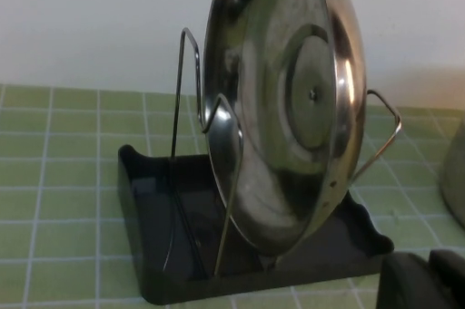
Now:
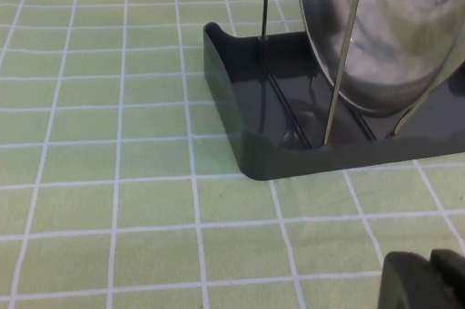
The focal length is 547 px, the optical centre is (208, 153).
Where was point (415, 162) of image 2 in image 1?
[292, 289]
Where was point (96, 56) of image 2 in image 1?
[17, 165]
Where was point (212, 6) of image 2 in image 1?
[130, 116]
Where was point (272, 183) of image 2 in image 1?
[167, 308]
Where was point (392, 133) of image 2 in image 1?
[273, 265]
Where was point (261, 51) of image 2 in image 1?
[170, 170]
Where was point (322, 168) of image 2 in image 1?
[213, 295]
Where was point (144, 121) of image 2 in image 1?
[57, 239]
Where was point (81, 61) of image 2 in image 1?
[1, 170]
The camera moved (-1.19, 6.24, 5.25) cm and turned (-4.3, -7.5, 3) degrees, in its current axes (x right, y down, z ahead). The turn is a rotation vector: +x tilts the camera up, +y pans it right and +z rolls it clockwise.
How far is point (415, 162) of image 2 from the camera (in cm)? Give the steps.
Match in image 1: (292, 289)
Lens distortion: small
With the camera's turn undone = (292, 289) rotated by (4.3, 7.5, -3) degrees = (371, 243)
Shift in y = 243 - 162 = 81 px
Pixels from centre = 243 - 153 = 90 px
Depth = (focal length * move down - pixels from centre * move ahead) / shift = (547 * 6.24 - 90 * 5.25) / 81 = (3413.28 - 472.5) / 81 = 2940.78 / 81 = 36.3 cm
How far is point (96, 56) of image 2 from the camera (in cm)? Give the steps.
Match in image 1: (17, 165)
Lens distortion: small
With the camera's turn undone = (17, 165) rotated by (4.3, 7.5, -3) degrees = (94, 132)
Shift in y = 132 - 56 = 76 px
Pixels from centre = 132 - 153 = -21 px
Depth = (focal length * move down - pixels from centre * move ahead) / shift = (547 * 6.24 - (-21) * 5.25) / 76 = (3413.28 - (-110.25)) / 76 = 3523.53 / 76 = 46.4 cm
